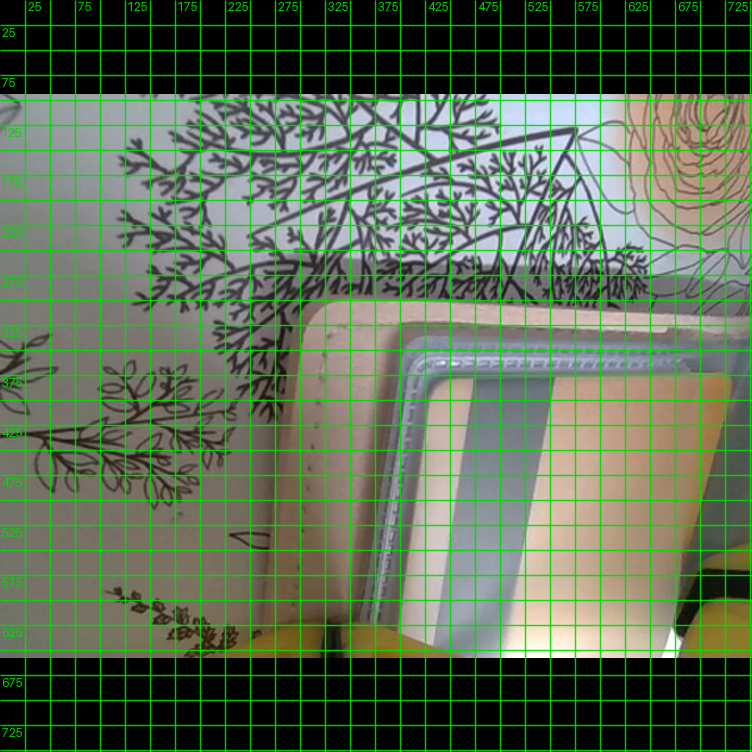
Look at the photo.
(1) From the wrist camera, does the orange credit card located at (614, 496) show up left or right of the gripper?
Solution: right
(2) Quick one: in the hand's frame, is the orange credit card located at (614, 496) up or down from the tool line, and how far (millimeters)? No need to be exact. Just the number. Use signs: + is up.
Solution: 16
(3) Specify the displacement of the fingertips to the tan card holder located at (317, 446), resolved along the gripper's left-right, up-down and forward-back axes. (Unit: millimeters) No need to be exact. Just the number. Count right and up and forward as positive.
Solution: (-2, 32, 3)
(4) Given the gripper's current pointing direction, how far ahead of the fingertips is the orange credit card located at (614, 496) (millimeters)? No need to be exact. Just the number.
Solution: 16
